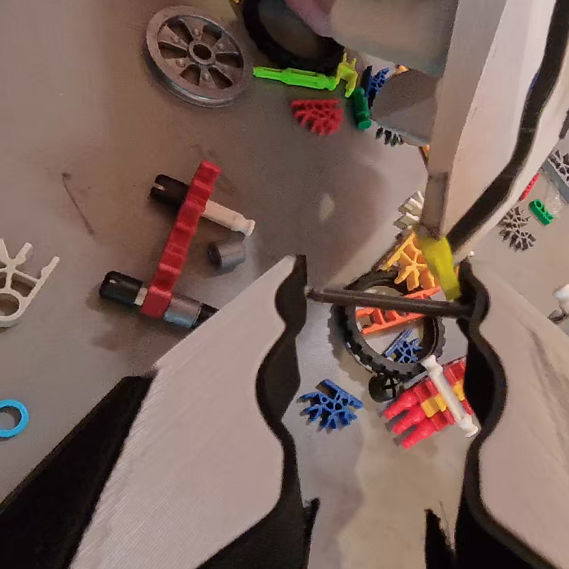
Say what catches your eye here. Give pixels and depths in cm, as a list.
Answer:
- yellow connector [442, 261]: 12.6 cm
- grey wheel [197, 55]: 22.4 cm
- black tyre [382, 340]: 21.2 cm
- thin black rod [371, 298]: 13.4 cm

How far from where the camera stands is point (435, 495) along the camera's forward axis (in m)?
0.20

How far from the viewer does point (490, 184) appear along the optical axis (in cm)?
13.3

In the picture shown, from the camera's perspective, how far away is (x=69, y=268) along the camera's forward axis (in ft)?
0.60

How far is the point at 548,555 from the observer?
59mm
